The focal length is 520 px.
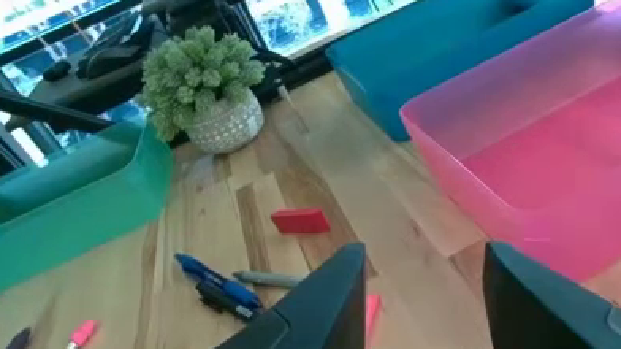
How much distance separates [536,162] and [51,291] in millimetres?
467

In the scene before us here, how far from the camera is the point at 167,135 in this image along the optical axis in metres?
0.627

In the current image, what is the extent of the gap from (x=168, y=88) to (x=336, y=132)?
19.3 cm

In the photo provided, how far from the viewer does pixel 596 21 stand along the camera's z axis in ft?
1.331

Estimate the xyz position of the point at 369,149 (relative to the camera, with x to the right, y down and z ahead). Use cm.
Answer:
(5.9, -2.4, 49.7)

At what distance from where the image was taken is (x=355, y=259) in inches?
3.71

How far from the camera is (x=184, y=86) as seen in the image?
0.584 meters

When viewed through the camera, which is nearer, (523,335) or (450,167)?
(523,335)

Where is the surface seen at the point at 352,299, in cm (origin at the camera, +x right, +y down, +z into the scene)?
(0.7, 1.9, 7.9)

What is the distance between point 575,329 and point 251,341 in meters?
0.042

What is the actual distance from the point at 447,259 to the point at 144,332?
0.777 feet

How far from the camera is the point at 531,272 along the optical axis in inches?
3.34

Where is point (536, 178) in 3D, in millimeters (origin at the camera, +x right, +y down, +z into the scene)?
(166, 3, 359)

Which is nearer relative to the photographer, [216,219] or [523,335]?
[523,335]

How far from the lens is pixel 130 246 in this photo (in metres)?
0.542

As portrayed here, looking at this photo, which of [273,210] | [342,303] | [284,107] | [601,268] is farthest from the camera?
[284,107]

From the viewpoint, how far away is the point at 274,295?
38.0 centimetres

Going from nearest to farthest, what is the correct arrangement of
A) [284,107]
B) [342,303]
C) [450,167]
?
[342,303] → [450,167] → [284,107]

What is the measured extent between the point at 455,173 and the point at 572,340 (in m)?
0.259

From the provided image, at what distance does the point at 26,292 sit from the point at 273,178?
0.273m

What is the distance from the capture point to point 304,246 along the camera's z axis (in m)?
0.412

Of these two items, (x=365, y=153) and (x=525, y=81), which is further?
(x=365, y=153)

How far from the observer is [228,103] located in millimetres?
610
